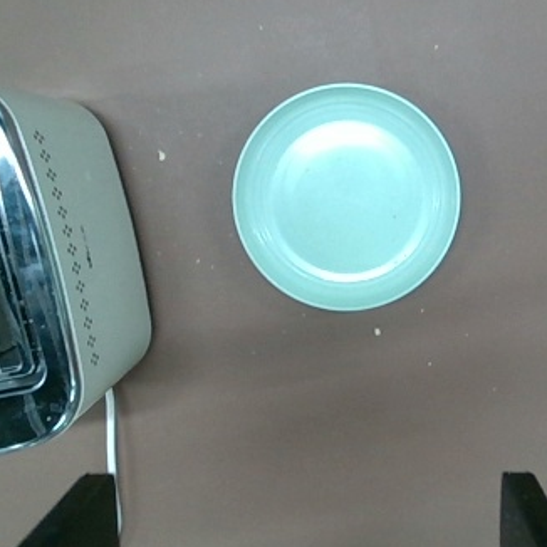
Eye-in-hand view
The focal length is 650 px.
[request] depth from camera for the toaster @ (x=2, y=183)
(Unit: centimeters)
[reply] 40.9
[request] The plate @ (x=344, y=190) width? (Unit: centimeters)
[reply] 19.8
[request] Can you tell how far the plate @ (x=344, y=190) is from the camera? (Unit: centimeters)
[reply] 58.6
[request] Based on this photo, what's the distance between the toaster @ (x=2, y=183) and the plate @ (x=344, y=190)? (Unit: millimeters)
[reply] 278
